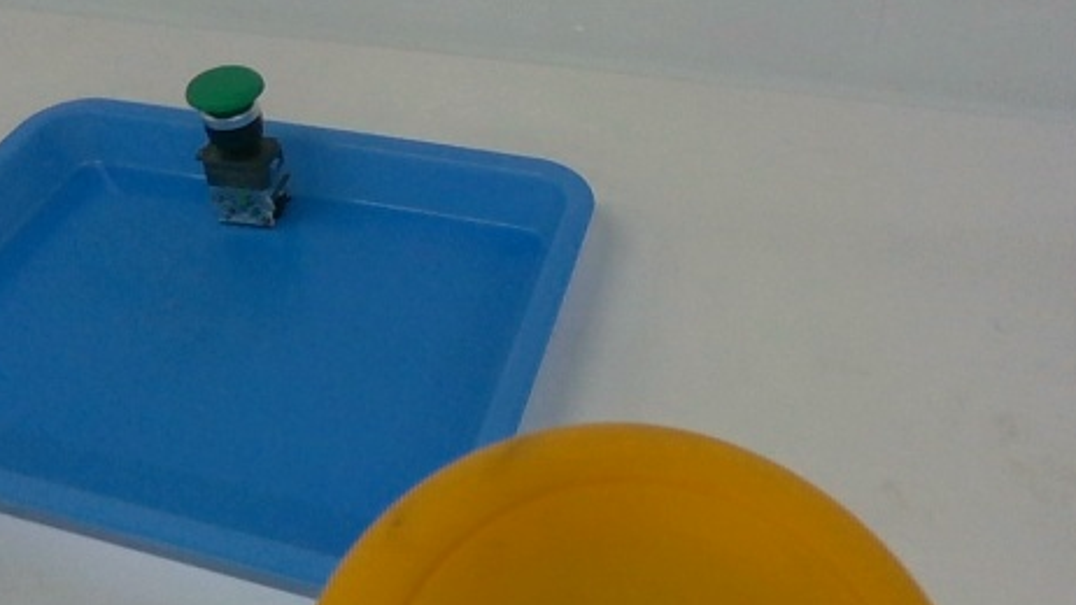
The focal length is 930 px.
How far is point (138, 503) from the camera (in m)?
0.379
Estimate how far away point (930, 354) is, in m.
0.422
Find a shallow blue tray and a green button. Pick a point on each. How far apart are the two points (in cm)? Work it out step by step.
Shallow blue tray: pixel (80, 354), depth ≈ 44.0 cm
Green button: pixel (224, 89), depth ≈ 44.7 cm
Gap across the image ≈ 14.5 cm
Depth gap = 44.7 − 44.0 = 0.7 cm
Distance = √(gap across the image² + depth gap²) = √(14.5² + 0.7²) = 14.5 cm
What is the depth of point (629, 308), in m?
0.446
